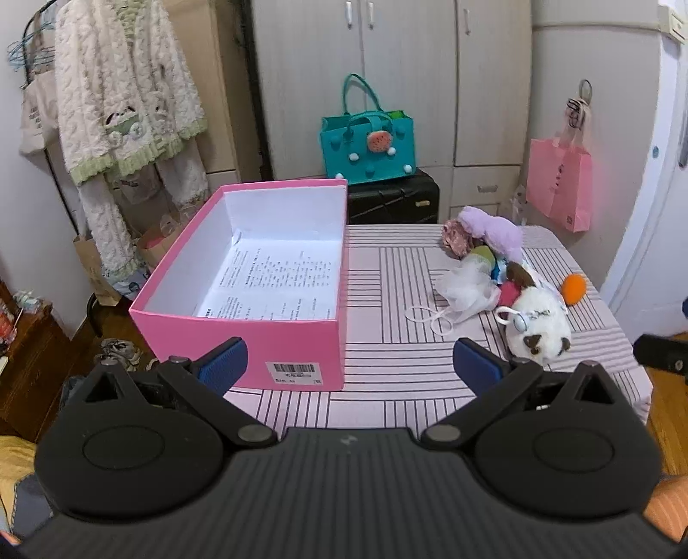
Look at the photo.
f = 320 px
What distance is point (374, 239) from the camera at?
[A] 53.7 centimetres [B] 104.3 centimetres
A
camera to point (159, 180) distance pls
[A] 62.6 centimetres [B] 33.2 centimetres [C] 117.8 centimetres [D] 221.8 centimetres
C
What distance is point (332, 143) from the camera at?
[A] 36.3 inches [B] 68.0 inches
A
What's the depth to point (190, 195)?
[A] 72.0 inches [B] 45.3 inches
B
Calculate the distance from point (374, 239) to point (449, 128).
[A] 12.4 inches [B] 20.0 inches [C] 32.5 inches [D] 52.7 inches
C
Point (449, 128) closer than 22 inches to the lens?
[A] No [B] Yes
A
